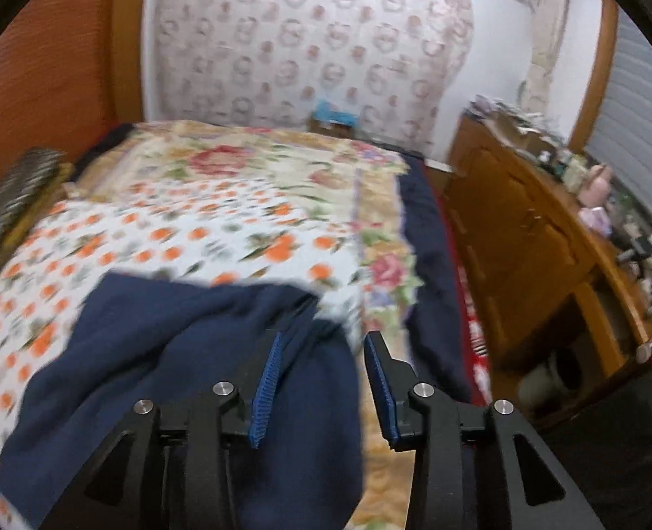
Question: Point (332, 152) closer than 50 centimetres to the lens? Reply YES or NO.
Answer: NO

